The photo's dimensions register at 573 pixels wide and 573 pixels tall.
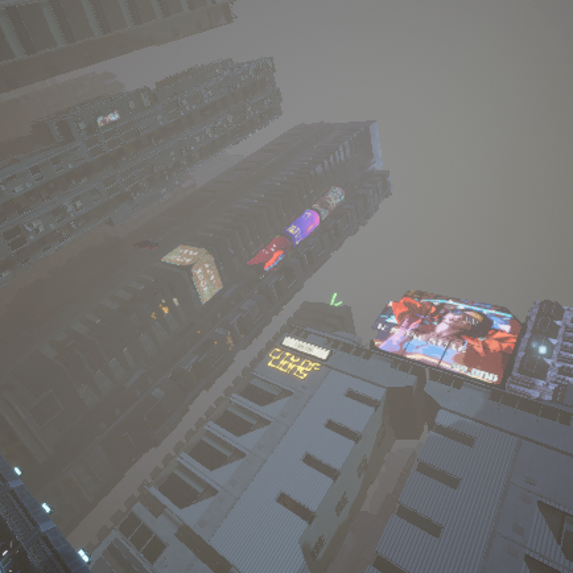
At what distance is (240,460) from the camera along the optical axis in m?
61.8

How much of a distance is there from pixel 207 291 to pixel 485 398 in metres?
46.3

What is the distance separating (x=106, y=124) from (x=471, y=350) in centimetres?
6383

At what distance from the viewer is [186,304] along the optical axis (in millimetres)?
75193

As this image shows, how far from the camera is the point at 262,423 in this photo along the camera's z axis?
6664 centimetres

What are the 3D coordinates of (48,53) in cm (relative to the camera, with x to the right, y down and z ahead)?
(-3266, -3193, 5086)

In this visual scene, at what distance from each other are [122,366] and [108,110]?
39.6 m

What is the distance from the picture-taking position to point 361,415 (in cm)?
6406

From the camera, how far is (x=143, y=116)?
194ft

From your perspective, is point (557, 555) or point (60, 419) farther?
point (60, 419)

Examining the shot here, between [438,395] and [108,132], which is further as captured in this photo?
[438,395]

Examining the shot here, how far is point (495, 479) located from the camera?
178 ft

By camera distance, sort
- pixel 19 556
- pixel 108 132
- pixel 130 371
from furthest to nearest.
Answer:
1. pixel 130 371
2. pixel 108 132
3. pixel 19 556

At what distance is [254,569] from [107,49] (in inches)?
2795

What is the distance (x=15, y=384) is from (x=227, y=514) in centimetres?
3342

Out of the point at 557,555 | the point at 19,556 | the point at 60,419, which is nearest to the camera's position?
the point at 19,556

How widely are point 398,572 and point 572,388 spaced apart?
1411 inches

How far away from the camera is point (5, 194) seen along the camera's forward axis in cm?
4621

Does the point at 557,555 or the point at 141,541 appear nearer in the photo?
the point at 557,555

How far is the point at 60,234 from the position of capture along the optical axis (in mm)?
54274

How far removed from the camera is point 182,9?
63580 millimetres

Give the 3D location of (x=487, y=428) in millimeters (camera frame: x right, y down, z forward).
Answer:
(24537, 17136, 59162)

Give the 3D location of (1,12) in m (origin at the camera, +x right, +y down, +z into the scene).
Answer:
(-34.30, -33.02, 43.49)
